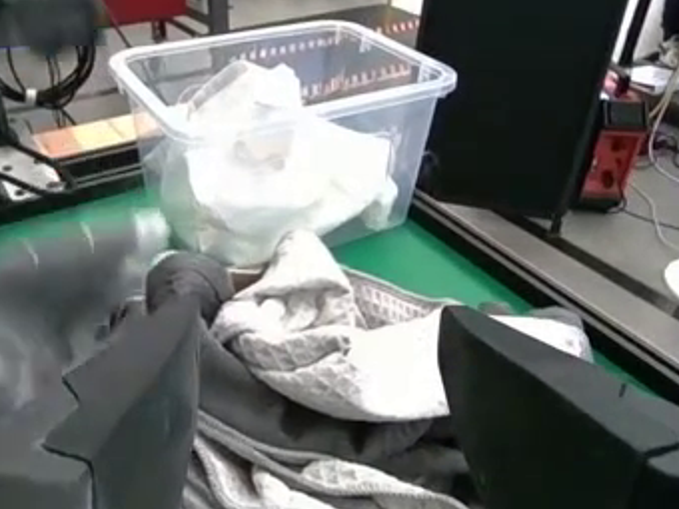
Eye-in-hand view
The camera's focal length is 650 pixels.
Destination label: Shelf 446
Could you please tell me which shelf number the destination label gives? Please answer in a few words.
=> Shelf 446
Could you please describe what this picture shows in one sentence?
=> A view between dark gripper fingers shows a pile of grey and white fabric on a green surface, with a clear plastic bin holding white material behind it.
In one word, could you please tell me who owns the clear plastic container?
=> Unknown
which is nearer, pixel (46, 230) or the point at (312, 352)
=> point at (312, 352)
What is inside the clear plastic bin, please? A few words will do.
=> Some crumpled white material.
